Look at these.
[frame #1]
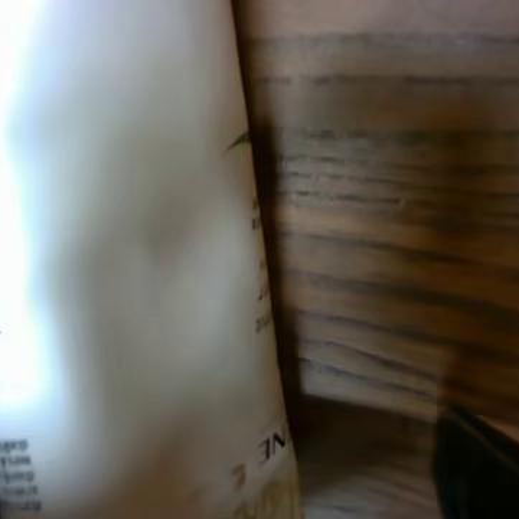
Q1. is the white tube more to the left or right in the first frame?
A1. left

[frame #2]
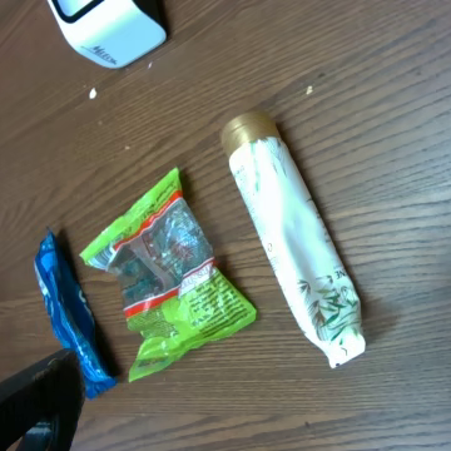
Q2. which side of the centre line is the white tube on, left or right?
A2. right

